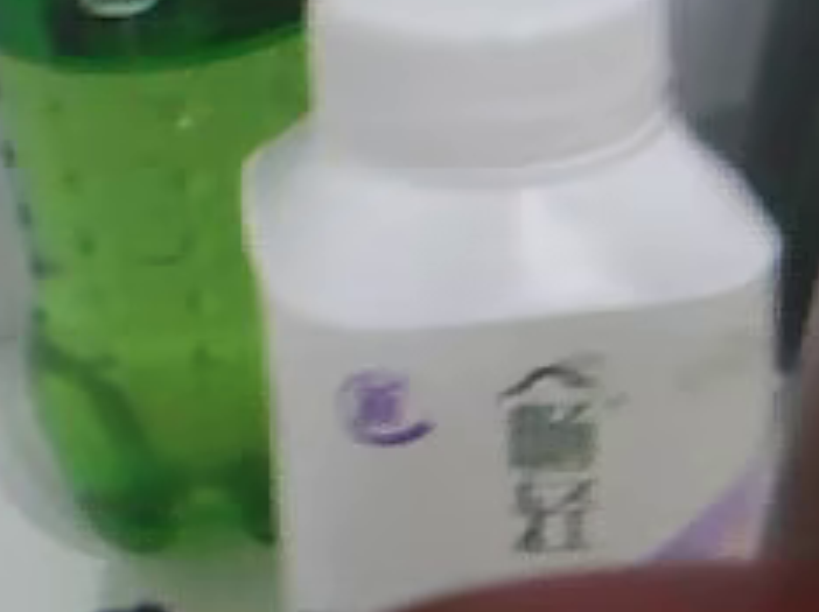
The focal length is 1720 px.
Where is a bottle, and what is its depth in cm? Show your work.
Location: (516, 274)
Opposite edges: (263, 288), (774, 235)
Size in pixels = √((774 − 263)² + (288 − 235)²) = 514 px
True size ≈ 6.0 cm
Distance from the camera = focal length × true size / size in pixels = 1720 × 6.0 / 514 = 20.1 cm
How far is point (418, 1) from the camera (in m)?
0.194
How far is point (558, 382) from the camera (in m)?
0.192
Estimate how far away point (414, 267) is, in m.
0.192
